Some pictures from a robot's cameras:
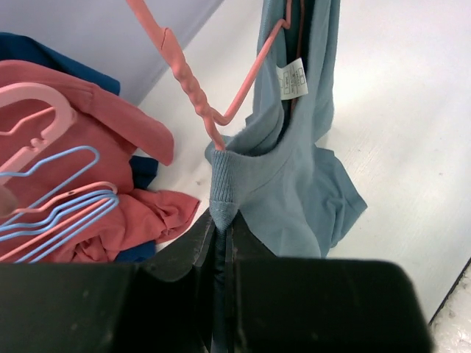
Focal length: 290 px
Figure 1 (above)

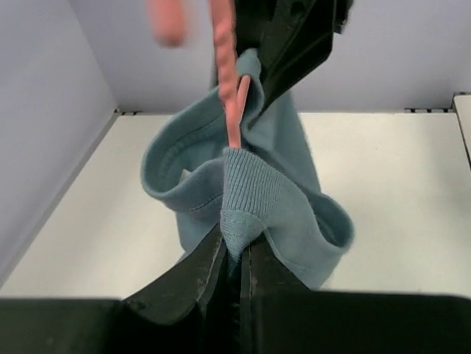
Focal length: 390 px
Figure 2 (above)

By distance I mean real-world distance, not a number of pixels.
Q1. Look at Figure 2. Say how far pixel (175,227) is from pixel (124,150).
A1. I'd say 25.8 centimeters.

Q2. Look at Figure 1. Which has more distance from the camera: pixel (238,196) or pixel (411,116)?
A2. I think pixel (411,116).

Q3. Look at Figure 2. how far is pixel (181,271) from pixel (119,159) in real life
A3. Looks like 72.9 centimeters.

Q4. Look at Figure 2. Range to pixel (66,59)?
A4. Roughly 78.1 centimeters.

